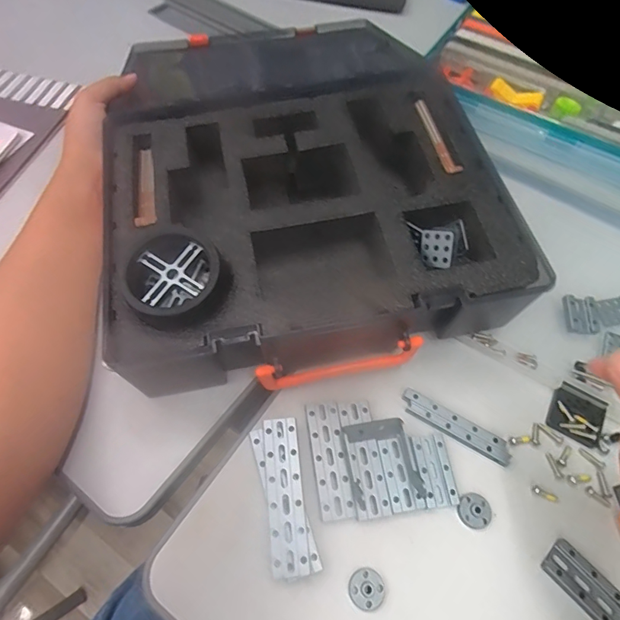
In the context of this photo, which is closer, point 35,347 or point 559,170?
point 35,347

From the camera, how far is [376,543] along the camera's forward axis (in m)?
0.27

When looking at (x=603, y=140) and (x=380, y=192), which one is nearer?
(x=380, y=192)

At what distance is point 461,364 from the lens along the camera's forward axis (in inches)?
13.26

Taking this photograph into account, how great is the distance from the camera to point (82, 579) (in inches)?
29.31

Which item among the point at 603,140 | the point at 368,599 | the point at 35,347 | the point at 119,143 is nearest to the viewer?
the point at 368,599

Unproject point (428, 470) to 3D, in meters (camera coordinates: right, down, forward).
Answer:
(0.083, 0.113, 0.293)

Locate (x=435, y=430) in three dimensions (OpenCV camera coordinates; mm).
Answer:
(94, 90, 311)

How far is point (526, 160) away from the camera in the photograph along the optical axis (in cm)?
45.0

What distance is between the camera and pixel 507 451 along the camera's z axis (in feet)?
1.00

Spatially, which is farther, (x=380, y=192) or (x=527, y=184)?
(x=527, y=184)

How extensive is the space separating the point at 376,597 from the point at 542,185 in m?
0.42

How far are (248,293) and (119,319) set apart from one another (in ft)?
0.28

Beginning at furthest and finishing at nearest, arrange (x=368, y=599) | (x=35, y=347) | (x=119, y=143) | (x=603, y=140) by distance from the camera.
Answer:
(x=603, y=140) → (x=119, y=143) → (x=35, y=347) → (x=368, y=599)

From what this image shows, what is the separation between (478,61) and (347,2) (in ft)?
0.80

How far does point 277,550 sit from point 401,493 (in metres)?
0.09

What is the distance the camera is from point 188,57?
548 millimetres

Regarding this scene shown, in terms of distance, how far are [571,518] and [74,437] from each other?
0.35 metres

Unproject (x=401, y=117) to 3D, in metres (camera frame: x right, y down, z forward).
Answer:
(0.079, -0.167, 0.361)

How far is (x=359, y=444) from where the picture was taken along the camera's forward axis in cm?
29.8

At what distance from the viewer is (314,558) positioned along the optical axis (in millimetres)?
263

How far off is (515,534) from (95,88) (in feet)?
1.60

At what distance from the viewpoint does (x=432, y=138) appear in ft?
1.18
